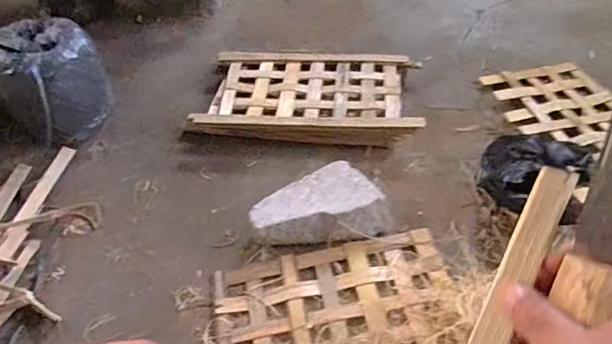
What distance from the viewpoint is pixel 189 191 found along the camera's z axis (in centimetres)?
89.2

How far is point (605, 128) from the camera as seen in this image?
3.027 feet

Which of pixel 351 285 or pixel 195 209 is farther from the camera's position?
pixel 195 209

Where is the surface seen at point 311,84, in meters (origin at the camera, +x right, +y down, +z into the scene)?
(0.012, -0.175, 1.007)

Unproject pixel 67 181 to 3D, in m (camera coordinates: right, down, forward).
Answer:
(-0.436, 0.018, 0.913)

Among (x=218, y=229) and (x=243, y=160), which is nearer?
(x=218, y=229)

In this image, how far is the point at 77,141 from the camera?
0.968 meters

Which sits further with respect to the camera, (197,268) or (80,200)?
(80,200)

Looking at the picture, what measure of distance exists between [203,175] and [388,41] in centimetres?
55.7

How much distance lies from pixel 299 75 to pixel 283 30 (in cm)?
25.4

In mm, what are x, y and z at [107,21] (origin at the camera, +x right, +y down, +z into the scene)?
(-483, -367, 1217)

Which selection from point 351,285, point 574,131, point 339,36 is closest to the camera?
point 351,285

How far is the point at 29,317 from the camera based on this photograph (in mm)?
732

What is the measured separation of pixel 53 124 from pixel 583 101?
1.013 metres

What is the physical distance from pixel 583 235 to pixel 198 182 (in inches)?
28.22

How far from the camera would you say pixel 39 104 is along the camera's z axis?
0.874 metres

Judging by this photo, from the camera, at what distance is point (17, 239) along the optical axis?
818mm

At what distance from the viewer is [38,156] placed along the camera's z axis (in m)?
0.927

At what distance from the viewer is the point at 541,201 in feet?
0.951

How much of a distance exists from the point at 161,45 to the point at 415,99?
1.976 feet

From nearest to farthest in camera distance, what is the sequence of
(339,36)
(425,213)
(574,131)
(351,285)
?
(351,285) → (425,213) → (574,131) → (339,36)

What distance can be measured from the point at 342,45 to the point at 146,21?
47.9 centimetres

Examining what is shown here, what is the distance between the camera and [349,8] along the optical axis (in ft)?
4.201
